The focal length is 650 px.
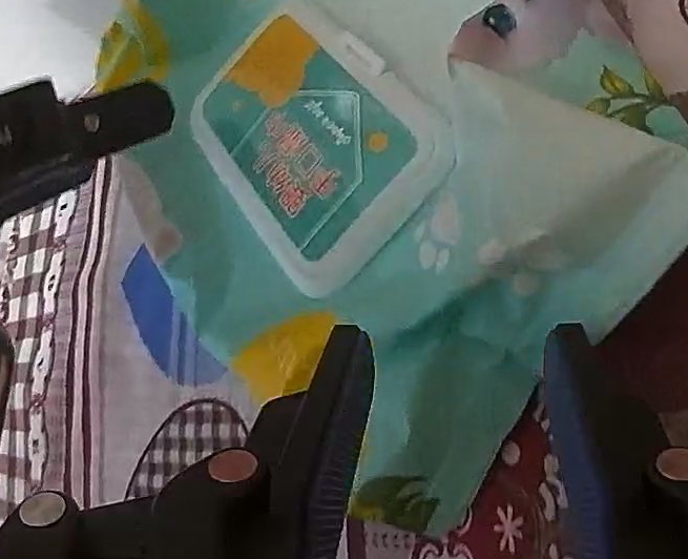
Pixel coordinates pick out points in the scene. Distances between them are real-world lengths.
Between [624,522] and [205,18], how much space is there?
0.679ft

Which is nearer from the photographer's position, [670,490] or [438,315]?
[670,490]

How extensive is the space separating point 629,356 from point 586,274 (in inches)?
1.16

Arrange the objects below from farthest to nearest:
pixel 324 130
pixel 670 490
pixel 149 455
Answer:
1. pixel 149 455
2. pixel 324 130
3. pixel 670 490

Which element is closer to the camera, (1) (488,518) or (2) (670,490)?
(2) (670,490)

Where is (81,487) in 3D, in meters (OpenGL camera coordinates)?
(-0.111, -0.088, -0.245)

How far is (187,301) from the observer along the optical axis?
0.21 m

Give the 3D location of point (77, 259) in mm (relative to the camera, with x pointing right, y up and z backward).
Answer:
(-125, 6, -284)

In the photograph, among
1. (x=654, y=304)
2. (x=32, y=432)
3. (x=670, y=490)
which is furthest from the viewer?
(x=32, y=432)

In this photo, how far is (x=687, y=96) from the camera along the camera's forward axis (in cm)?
14.2

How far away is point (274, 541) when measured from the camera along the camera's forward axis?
78mm

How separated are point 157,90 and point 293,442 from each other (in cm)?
14.9

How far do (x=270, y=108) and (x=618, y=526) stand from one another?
0.16 meters

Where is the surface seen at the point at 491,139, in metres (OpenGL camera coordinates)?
(0.030, 0.029, -0.128)

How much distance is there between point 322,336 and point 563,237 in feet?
0.23

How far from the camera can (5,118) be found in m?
0.13

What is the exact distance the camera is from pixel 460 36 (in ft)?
0.47

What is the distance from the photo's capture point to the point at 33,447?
0.27m

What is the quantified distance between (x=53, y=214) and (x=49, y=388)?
0.09m

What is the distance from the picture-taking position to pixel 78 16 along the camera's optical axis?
276mm

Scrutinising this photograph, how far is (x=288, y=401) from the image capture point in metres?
0.10

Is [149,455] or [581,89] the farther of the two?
[149,455]

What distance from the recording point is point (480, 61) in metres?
0.14
